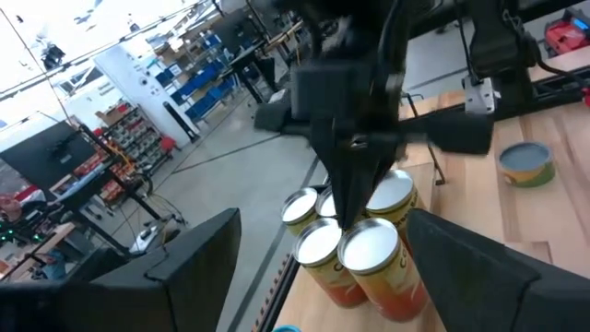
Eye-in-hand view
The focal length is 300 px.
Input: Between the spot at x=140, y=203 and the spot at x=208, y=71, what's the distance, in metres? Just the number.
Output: 3.022
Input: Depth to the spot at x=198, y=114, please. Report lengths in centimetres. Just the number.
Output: 561.2
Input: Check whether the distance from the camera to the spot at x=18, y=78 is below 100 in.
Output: No.
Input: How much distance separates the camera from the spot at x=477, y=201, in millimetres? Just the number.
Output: 448
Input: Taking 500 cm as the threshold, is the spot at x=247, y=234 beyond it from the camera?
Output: No.
